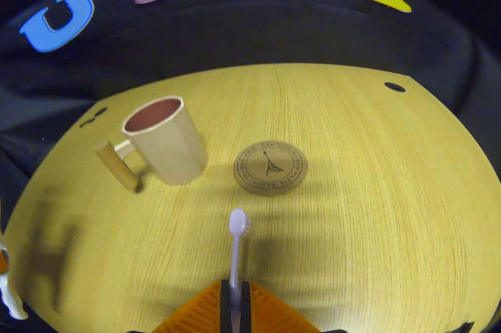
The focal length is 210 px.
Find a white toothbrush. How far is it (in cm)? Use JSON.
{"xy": [239, 220], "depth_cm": 16.5}
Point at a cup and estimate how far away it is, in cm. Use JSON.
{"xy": [157, 129], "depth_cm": 19.2}
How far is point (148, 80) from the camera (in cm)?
53.7
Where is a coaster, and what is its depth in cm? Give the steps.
Pixel: (270, 164)
Endpoints: (233, 168), (306, 168)
Apparent size = 306 - 233 = 73 px
True size ≈ 9.0 cm
Depth = focal length * true size / apparent size = 210 * 9.0 / 73 = 25.9 cm
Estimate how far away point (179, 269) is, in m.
0.198
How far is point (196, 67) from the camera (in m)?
0.500
